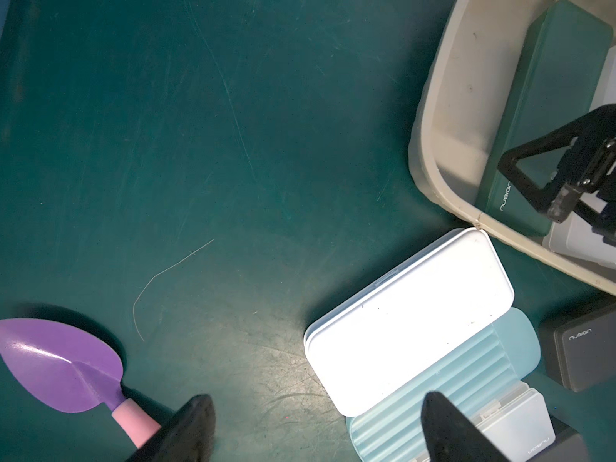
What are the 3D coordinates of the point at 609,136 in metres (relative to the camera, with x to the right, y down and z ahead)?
(0.171, -0.050, 0.139)

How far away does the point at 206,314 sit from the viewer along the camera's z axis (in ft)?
0.79

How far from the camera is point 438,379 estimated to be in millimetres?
248

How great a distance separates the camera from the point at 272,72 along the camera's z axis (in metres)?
0.24

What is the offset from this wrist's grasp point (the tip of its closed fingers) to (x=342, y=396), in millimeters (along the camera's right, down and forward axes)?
(27, 87, 136)

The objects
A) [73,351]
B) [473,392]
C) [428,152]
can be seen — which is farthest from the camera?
[473,392]

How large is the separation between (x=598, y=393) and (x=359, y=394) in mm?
307

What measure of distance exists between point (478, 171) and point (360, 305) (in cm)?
17.4

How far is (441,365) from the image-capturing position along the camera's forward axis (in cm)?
24.6

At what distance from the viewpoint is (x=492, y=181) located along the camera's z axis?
0.773 feet

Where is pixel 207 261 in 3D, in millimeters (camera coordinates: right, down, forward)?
(-91, 27, 239)

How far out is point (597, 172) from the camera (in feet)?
0.48

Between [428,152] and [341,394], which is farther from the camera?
[341,394]

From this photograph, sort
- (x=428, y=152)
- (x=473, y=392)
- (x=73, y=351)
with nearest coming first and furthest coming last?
(x=428, y=152) → (x=73, y=351) → (x=473, y=392)

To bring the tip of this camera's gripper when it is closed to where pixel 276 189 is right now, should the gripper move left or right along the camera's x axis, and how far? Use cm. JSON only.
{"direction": "left", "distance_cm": 3.3}

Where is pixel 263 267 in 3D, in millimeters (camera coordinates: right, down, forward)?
(-40, 32, 243)

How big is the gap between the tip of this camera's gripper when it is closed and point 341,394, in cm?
16.3

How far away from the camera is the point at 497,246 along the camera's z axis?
0.26m

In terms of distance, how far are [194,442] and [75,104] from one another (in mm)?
267

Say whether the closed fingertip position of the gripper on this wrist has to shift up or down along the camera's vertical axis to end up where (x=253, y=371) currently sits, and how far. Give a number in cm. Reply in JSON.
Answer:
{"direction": "down", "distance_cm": 7.3}

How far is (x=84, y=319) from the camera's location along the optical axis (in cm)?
23.5

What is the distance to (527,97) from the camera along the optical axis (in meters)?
0.23

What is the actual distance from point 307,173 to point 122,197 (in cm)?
16.1

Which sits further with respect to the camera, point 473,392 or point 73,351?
point 473,392

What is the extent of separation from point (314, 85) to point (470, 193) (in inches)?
7.12

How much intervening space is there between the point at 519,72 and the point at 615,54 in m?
0.10

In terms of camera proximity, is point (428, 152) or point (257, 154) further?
point (257, 154)
